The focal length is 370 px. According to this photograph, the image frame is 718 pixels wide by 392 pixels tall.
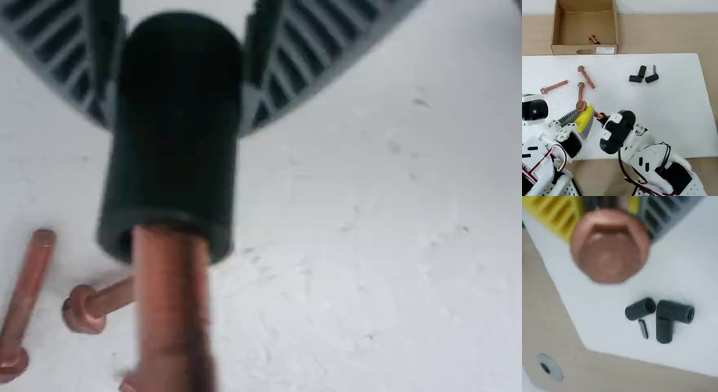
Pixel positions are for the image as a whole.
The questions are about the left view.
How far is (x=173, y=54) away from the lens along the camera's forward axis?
0.095m

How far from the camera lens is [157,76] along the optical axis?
93 millimetres

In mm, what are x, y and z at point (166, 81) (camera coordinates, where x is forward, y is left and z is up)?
(93, 22, 27)

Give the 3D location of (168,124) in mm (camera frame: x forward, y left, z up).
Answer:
(89, 21, 16)

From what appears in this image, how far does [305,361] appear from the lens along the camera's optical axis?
21.3 cm

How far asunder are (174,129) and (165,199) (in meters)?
0.018

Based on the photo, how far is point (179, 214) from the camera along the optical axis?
83 mm

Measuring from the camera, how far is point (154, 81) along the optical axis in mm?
93

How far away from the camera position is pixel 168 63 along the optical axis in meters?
0.094

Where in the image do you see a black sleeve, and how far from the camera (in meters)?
(175, 132), 0.088 meters

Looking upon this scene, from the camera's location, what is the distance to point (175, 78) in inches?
3.67

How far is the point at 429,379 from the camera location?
0.694ft

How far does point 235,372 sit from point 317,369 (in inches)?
1.84
